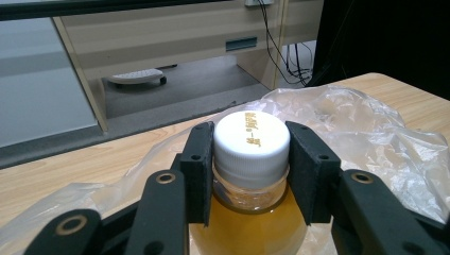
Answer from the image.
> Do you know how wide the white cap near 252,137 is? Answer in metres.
0.026 m.
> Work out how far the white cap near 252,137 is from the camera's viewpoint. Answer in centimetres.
8.1 cm.
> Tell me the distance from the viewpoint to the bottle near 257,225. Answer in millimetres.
79 mm.
